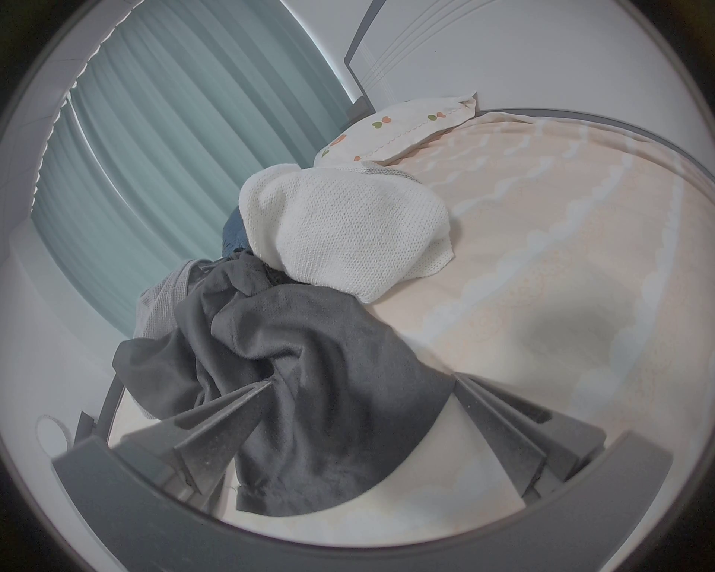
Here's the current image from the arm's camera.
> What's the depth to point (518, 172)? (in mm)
Somewhere near 150 mm.
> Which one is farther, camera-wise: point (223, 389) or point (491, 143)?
The more distant is point (491, 143).
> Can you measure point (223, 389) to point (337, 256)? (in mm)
Approximately 124 mm.
